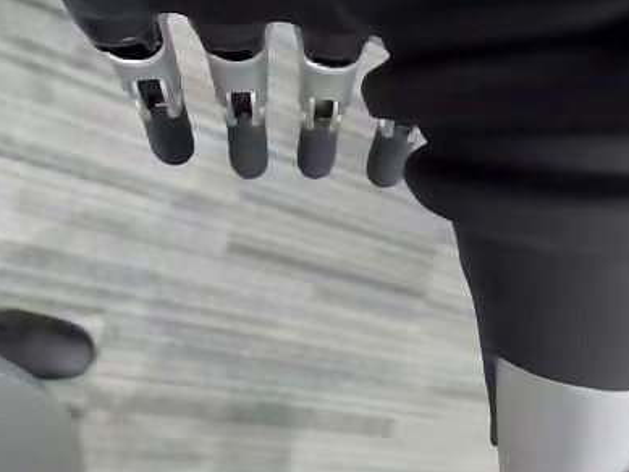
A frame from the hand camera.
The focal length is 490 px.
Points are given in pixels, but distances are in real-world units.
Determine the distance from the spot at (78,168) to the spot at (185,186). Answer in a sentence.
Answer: The actual distance between the spot at (78,168) and the spot at (185,186) is close to 0.135m.
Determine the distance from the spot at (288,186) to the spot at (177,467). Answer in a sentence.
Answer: The actual distance between the spot at (288,186) and the spot at (177,467) is close to 0.435m.
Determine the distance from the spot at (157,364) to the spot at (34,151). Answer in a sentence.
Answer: The actual distance between the spot at (157,364) and the spot at (34,151) is close to 0.307m.
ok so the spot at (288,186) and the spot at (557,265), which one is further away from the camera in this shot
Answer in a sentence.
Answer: Checking the spot at (288,186) against the spot at (557,265), the farther from the camera turns out to be the spot at (288,186).
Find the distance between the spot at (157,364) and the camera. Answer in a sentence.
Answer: Along the camera's viewing axis, the spot at (157,364) is 0.639m out.
